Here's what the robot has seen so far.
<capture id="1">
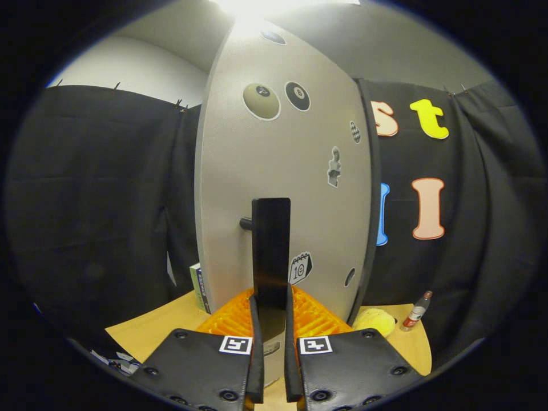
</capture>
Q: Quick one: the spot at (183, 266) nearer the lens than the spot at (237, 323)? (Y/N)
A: N
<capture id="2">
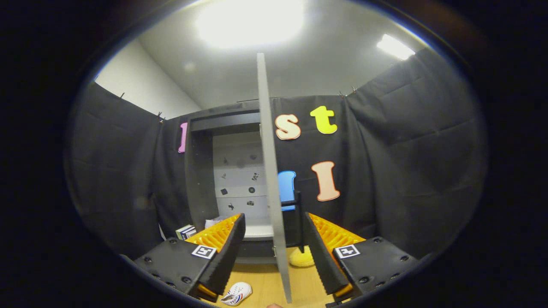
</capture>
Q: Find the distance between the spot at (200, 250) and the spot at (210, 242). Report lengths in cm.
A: 2.0
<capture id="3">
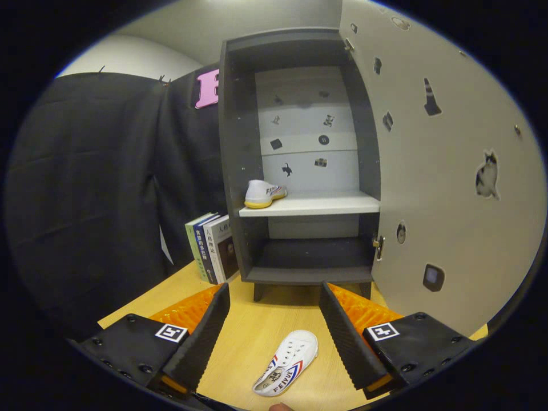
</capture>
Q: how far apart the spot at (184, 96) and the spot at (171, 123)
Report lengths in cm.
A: 17.3
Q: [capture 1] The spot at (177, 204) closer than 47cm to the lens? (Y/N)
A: N
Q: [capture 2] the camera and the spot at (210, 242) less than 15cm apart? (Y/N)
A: Y
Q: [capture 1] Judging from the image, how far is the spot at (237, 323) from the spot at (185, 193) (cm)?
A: 83.7
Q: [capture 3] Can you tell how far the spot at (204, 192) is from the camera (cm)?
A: 79.6
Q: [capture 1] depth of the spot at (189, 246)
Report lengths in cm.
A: 81.5
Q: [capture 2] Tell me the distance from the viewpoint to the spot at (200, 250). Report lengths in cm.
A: 5.7
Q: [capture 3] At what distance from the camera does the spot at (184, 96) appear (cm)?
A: 69.7
